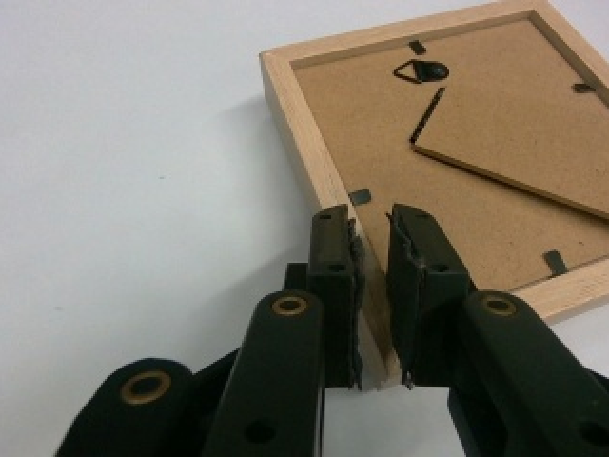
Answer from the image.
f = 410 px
What depth would a depth sensor at the camera report for pixel (377, 58)? Measure in mm.
Answer: 148 mm
What's the distance from my viewpoint to pixel (503, 280)? Measure in mm.
Answer: 95 mm
Estimate how far from the lens pixel (547, 124) is. Measure in mm.
Answer: 120 mm
i need the depth for pixel (149, 345)
Measure in mm.
Answer: 130 mm
What distance is pixel (179, 256) from the camera at? Measure in mm.
Answer: 145 mm
the depth at pixel (37, 347)? Measure in mm.
Answer: 132 mm
What distance is pixel (217, 221) from the camera at? Measure in mm.
Answer: 151 mm
what is distance between pixel (37, 347) and pixel (503, 280)
Measure in mm.
Answer: 137 mm
